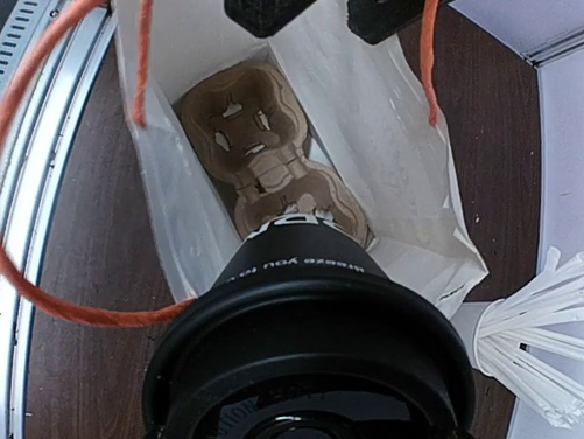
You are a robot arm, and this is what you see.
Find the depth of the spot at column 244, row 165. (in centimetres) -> 37.1 cm
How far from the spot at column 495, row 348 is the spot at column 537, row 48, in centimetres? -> 65.1 cm
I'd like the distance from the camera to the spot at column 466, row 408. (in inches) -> 3.3 in
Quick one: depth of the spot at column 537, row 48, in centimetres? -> 67.3 cm
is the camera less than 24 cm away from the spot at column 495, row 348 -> no
